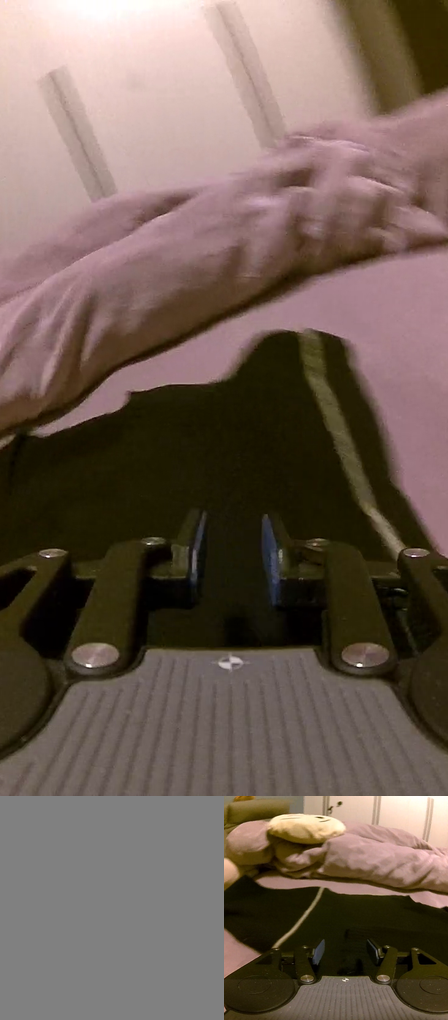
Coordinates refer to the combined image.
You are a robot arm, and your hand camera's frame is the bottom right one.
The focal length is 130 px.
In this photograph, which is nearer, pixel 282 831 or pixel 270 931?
pixel 270 931

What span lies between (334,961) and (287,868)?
0.381 metres

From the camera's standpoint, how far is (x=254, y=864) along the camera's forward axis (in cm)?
42.3

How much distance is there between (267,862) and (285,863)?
10.6 cm

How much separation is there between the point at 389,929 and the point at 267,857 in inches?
19.16

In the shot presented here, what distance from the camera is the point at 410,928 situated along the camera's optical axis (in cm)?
23.1

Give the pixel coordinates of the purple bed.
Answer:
[227,954]

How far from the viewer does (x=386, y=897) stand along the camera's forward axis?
31.5cm

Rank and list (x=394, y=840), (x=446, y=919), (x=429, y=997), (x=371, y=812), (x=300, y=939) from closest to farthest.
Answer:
1. (x=429, y=997)
2. (x=300, y=939)
3. (x=446, y=919)
4. (x=394, y=840)
5. (x=371, y=812)

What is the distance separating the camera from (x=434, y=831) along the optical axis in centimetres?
122.2

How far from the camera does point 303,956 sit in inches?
3.38

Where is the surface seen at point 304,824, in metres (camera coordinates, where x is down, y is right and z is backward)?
(-0.277, -0.111, -0.357)

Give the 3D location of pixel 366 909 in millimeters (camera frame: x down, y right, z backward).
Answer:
(4, 66, -274)

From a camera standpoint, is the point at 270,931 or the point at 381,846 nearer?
the point at 270,931

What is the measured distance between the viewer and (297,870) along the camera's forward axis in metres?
0.436

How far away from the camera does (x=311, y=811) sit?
170.7 cm

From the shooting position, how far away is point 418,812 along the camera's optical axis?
1.175 m

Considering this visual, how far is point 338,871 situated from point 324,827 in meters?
0.175
